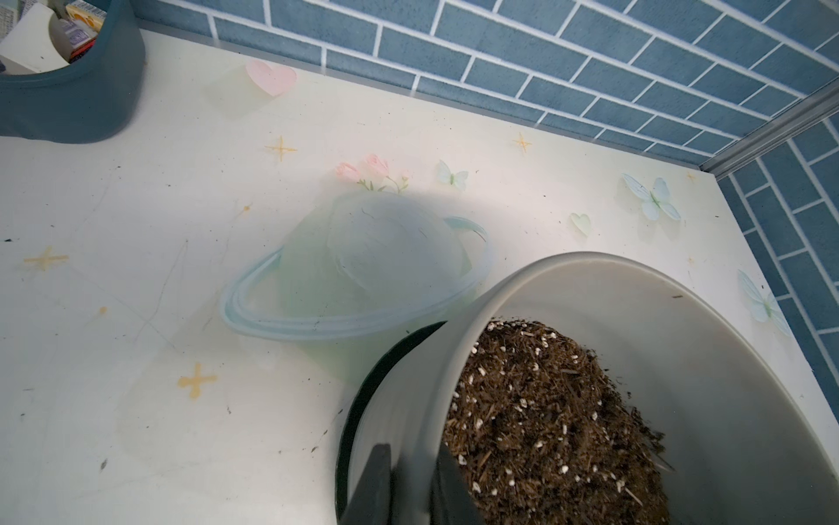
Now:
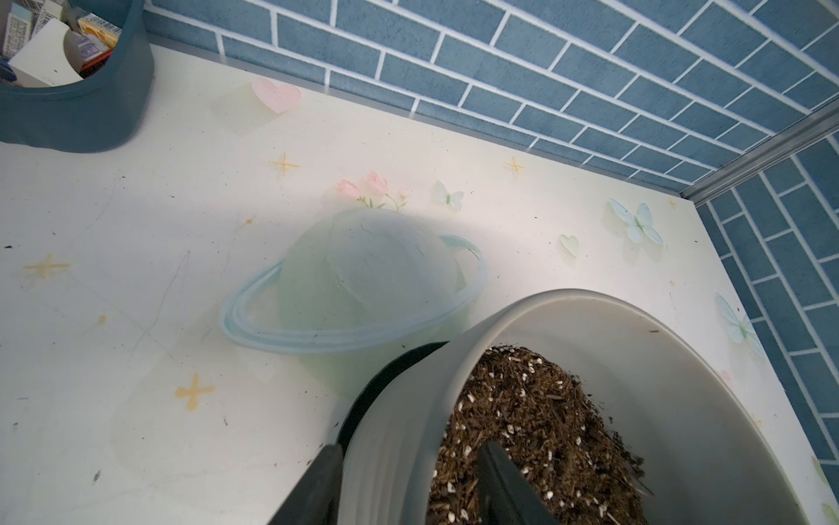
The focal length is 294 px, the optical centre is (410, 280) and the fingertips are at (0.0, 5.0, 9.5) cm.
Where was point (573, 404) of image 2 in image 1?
[589, 379]
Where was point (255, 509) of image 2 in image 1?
[261, 495]
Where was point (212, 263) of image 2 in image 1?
[210, 251]
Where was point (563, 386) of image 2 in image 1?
[579, 361]
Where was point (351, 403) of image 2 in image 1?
[356, 390]
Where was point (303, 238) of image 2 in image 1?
[302, 224]
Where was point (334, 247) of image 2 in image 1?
[334, 232]
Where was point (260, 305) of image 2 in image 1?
[260, 293]
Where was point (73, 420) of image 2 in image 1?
[78, 410]
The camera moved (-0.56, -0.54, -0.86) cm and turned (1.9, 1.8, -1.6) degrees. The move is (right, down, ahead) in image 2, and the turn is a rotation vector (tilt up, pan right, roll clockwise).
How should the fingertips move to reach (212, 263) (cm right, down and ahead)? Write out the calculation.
Match in image 1: (210, 251)
Lens distortion: small
Without the rotation = (210, 251) rotated by (-1.9, -1.8, 1.6) degrees = (198, 254)
Disparity in x = 198 - 212 = -14 px
Pixels from centre = 198 - 410 = -212 px
Depth = (focal length × move right - pixels from centre × move ahead) / disparity = (294 × (-0.56) - (-212) × (-0.86)) / (-14) = (-164.64 - 182.32) / (-14) = -346.96 / (-14) = 24.8 cm
Right of the camera = (x - centre x) × depth / focal length = (212 - 410) × 24.8 / 294 = -16.7 cm
Down from the camera = (y - centre y) × depth / focal length = (263 - 280) × 24.8 / 294 = -1.4 cm
From the fingertips = (right, down, depth) - fingertips = (-16.7, -1.4, 24.8) - (0.0, 5.0, 9.5) = (-16.7, -6.4, 15.3) cm
Would the fingertips close on that exact spot? no
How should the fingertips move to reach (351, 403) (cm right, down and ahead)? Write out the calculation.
Match in image 1: (356, 390)
Lens distortion: small, but non-square pixels can throw off triangulation
Depth by eye ≈ 25.0 cm
Right of the camera ≈ -5.0 cm
Down from the camera ≈ 9.7 cm
From the fingertips = (right, down, depth) - fingertips = (-5.0, 9.7, 25.0) - (0.0, 5.0, 9.5) = (-5.0, 4.7, 15.5) cm
Would the fingertips close on that exact spot? no
